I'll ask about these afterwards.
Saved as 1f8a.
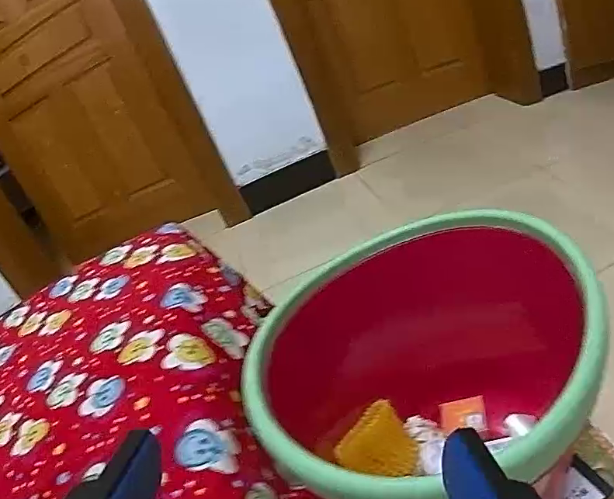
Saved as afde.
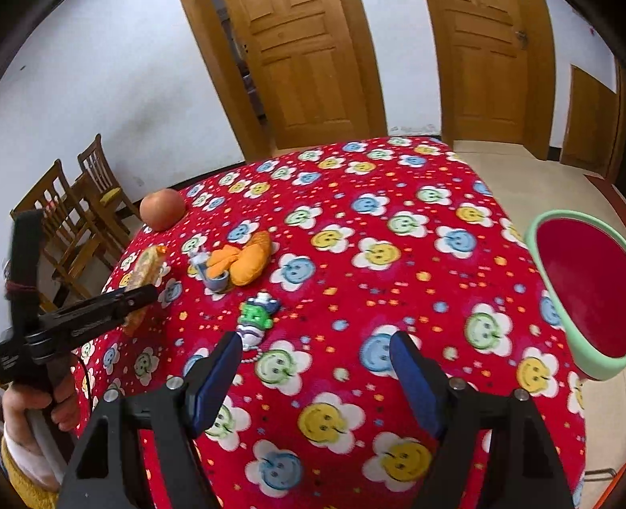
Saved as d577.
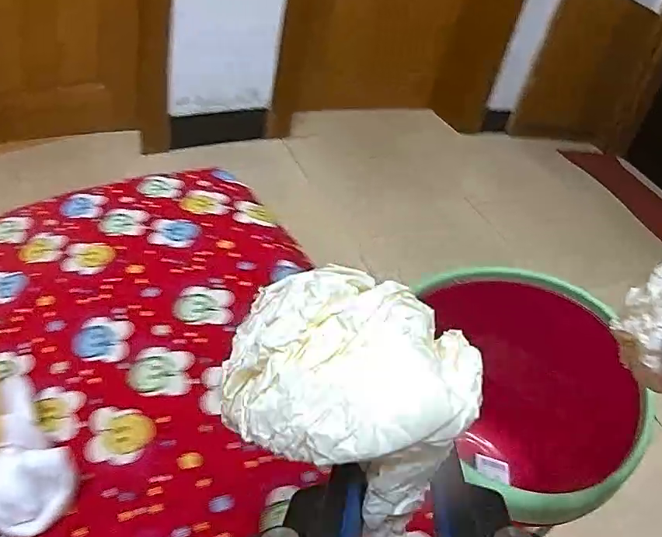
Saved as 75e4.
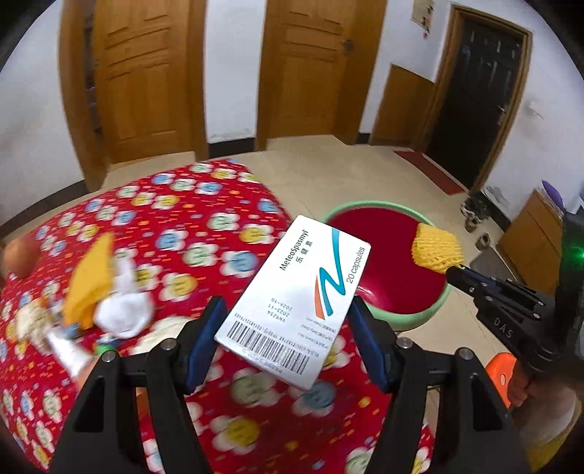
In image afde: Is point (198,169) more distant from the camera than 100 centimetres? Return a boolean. true
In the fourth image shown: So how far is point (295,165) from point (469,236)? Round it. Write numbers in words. one hundred thirty-eight centimetres
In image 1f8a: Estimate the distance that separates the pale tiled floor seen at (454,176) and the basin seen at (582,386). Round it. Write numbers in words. one hundred thirty-eight centimetres
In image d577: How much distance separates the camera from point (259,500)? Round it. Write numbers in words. twenty-two centimetres
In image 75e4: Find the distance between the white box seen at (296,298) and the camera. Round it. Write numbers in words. ten centimetres
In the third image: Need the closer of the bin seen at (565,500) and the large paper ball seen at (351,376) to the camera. the large paper ball
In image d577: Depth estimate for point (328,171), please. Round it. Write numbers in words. one hundred fifty-eight centimetres
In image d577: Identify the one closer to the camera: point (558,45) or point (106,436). point (106,436)
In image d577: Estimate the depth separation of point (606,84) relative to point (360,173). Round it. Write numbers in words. forty-six centimetres
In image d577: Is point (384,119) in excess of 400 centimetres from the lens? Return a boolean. false
